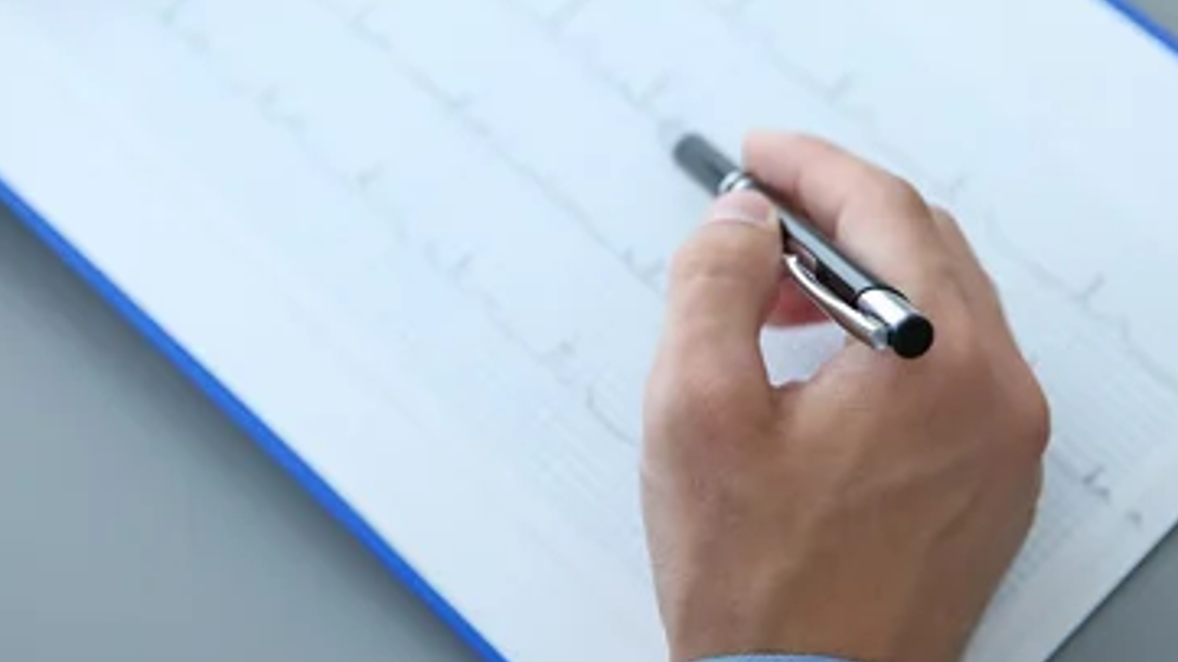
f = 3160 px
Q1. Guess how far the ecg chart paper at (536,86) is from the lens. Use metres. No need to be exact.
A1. 0.81 m.

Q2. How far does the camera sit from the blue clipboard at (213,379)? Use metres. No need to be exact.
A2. 0.77 m.

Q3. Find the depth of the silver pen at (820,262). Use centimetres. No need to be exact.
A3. 74 cm.

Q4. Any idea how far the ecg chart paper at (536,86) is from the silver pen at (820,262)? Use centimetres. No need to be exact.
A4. 11 cm.

